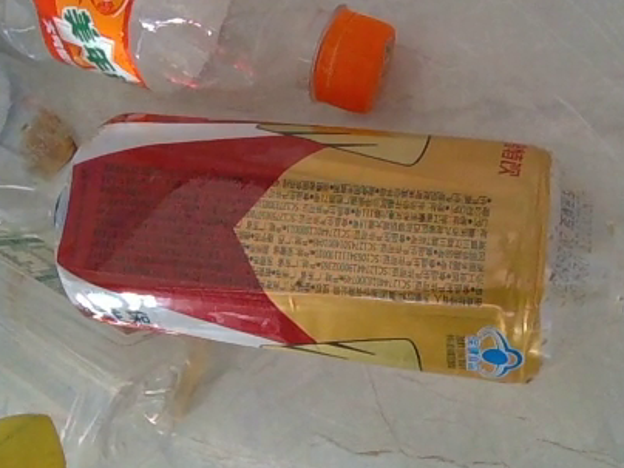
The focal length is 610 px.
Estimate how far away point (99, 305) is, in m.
0.17
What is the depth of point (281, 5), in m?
0.20
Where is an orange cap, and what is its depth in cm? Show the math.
Position in the image: (357, 42)
Endpoints: (336, 105), (367, 16)
Span in the image = √((367 - 336)² + (105 - 16)²) = 94 px
Real span ≈ 2.9 cm
Depth = focal length × real span / span in the image = 610 × 2.9 / 94 = 18.8 cm
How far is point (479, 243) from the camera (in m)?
0.14
